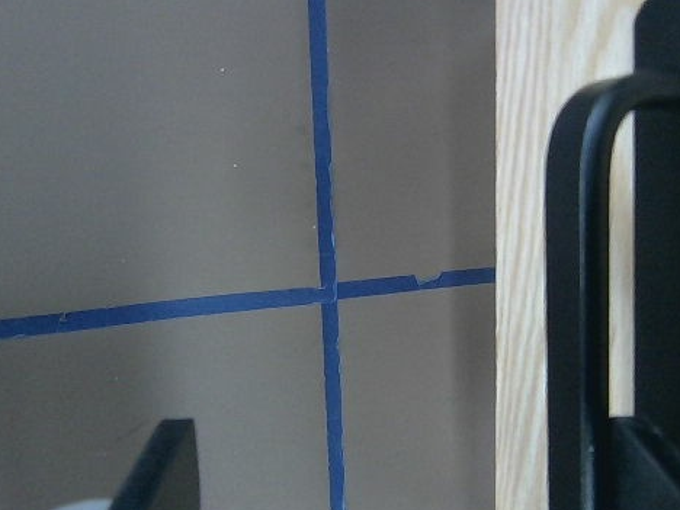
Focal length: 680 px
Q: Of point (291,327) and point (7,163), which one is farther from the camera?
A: point (291,327)
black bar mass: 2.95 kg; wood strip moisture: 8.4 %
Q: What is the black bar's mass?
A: The black bar's mass is 2.95 kg.
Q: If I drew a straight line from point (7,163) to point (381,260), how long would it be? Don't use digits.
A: twenty centimetres
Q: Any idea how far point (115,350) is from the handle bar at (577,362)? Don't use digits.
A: twenty-seven centimetres
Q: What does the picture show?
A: A close view of a grey surface crossed by blue lines, with a pale wood strip and a curved black bar on the right.
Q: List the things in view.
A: A grey surface, blue lines, a pale wood strip, a curved black bar, and dark shapes at the edges.
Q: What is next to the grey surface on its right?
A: A pale wood strip
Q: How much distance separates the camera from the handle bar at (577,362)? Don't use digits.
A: fourteen centimetres
